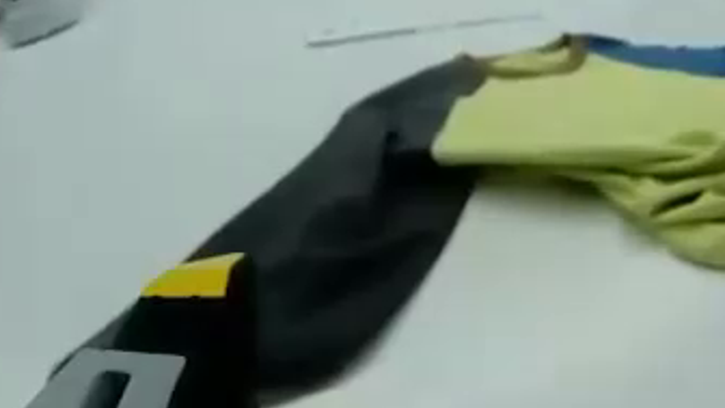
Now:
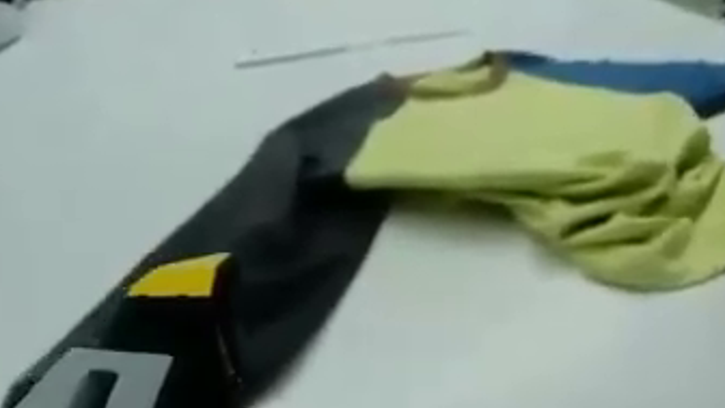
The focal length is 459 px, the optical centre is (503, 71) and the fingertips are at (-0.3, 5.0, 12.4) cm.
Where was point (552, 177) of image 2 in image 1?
[640, 155]
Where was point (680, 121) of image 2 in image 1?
out of view
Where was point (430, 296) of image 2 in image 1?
[520, 272]
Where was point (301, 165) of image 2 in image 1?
[385, 140]
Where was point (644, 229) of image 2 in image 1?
out of view
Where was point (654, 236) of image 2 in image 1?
out of view
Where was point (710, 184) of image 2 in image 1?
out of view
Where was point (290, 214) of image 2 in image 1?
[376, 188]
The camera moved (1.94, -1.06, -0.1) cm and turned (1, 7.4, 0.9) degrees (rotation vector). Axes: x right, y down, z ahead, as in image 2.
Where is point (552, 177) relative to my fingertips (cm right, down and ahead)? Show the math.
Match in image 1: (640, 155)
Lens distortion: too large to triangulate
Depth by eye: about 26.0 cm
Right of the camera = (x - centre x) * depth / focal length = (552 - 503) * 26.0 / 459 = 2.8 cm
Down from the camera = (y - centre y) * depth / focal length = (177 - 71) * 26.0 / 459 = 6.0 cm
From the fingertips = (right, down, depth) - fingertips = (2.8, 6.0, 26.0) - (-0.3, 5.0, 12.4) = (3.1, 1.0, 13.6) cm
Between the fingers? no
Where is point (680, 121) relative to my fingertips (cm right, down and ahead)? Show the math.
Match in image 1: out of view, so can't triangulate
Depth by eye: about 29.8 cm
Right of the camera: about 12.2 cm
Down from the camera: about 3.4 cm
From the fingertips = (right, down, depth) - fingertips = (12.2, 3.4, 29.8) - (-0.3, 5.0, 12.4) = (12.5, -1.6, 17.4) cm
Between the fingers? no
